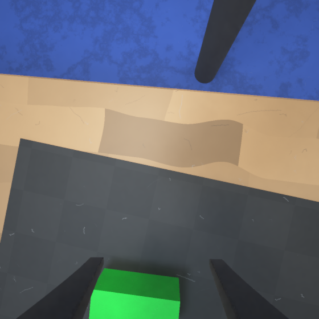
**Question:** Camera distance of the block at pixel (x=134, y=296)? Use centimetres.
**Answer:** 15.5

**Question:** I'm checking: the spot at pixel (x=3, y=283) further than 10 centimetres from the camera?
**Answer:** Yep

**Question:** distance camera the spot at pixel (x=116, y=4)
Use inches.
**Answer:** 33.6

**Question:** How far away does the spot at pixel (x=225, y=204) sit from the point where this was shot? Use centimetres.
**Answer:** 17.9

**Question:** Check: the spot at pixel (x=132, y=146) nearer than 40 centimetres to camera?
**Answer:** Yep

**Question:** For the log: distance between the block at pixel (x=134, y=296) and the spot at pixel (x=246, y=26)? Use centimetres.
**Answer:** 101.9

